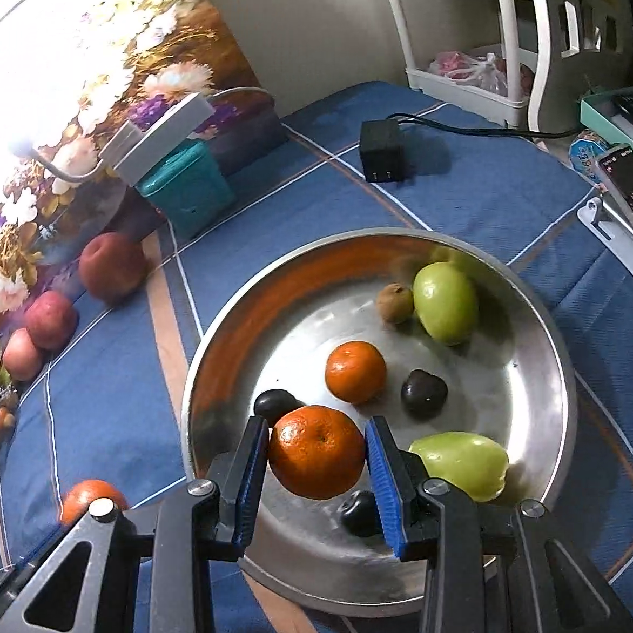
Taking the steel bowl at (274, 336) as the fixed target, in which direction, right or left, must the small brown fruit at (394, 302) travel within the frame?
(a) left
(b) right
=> a
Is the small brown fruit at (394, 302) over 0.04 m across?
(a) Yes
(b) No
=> b
